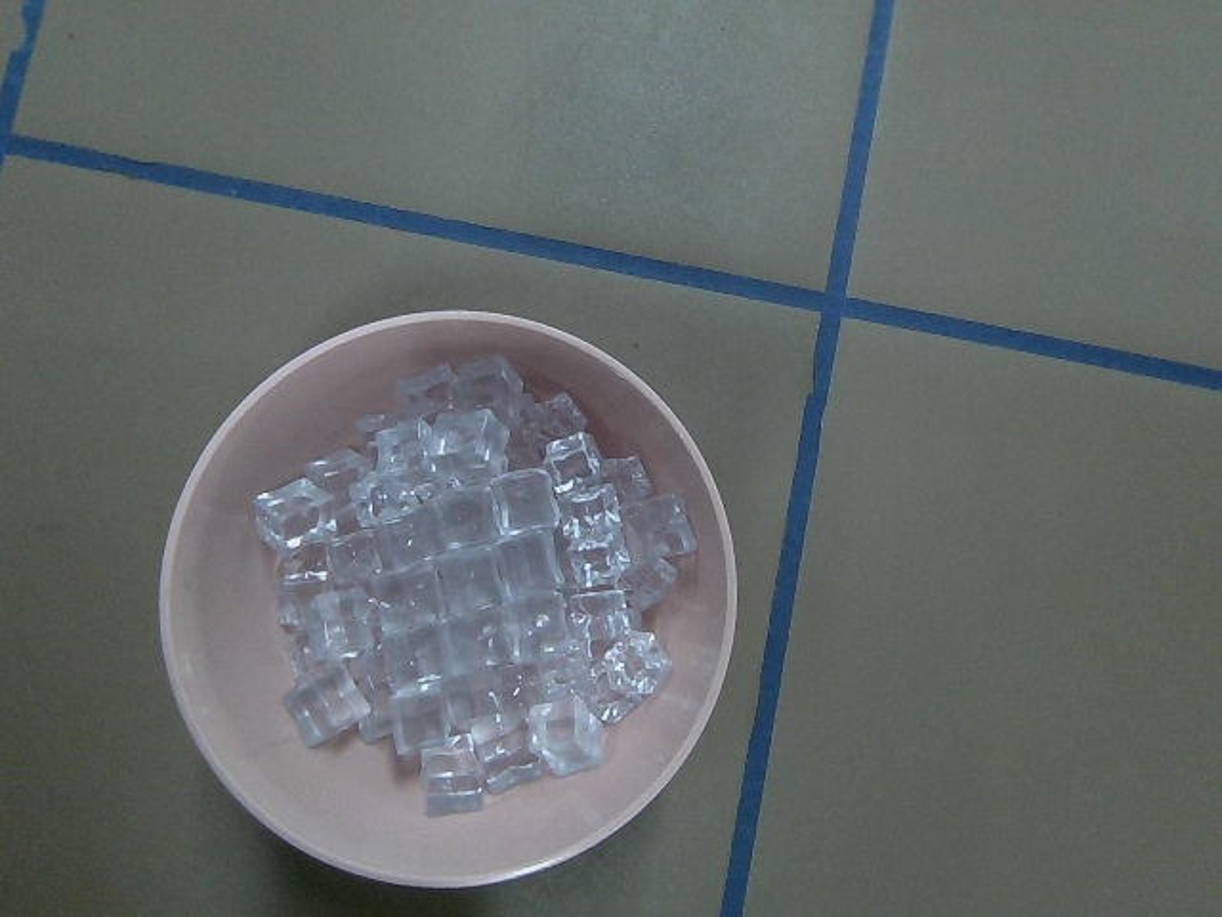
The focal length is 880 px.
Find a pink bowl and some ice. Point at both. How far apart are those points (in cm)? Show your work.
Pink bowl: pixel (337, 801), depth ≈ 33.5 cm
Ice: pixel (325, 702), depth ≈ 35.5 cm
Offset across the image ≈ 3.4 cm
Depth offset = 35.5 - 33.5 = 2.0 cm
Straight-line distance = √(offset across the image² + depth offset²) = √(3.4² + 2.0²) = 3.9 cm
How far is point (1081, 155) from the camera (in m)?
0.438
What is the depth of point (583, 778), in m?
0.349
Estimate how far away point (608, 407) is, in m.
0.354
